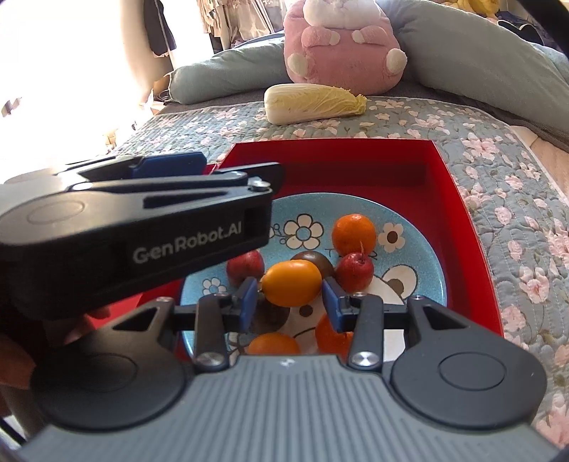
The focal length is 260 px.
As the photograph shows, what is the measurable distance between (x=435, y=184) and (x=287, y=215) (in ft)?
0.531

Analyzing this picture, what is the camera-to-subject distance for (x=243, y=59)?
705mm

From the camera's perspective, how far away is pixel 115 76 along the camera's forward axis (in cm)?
143.5

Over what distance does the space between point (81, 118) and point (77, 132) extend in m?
0.101

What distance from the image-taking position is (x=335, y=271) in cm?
20.2

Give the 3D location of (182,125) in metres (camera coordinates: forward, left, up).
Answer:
(0.634, 0.285, 0.249)

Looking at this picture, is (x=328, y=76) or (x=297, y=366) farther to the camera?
(x=328, y=76)

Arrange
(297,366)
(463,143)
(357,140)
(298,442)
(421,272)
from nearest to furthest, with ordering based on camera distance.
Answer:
(298,442) < (297,366) < (421,272) < (357,140) < (463,143)

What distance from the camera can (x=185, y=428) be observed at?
34mm

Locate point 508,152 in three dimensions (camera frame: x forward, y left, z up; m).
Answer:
(0.314, -0.364, 0.110)

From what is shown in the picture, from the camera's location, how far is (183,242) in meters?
0.066

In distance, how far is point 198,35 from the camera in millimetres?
1824

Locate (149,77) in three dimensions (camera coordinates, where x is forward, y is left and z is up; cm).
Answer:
(179.8, 120.2, 121.7)

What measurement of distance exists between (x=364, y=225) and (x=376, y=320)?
0.147 m

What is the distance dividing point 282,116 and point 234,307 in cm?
46.1

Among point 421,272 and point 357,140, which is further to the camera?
point 357,140

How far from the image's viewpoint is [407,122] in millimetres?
435

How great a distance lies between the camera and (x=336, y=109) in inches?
18.55

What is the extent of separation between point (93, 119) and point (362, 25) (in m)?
1.712

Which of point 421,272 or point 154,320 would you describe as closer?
point 154,320

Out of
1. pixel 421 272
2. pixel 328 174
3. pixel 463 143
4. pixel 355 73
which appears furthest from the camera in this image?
pixel 355 73

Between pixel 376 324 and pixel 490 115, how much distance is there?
671 mm

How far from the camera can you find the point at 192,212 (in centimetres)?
6.6
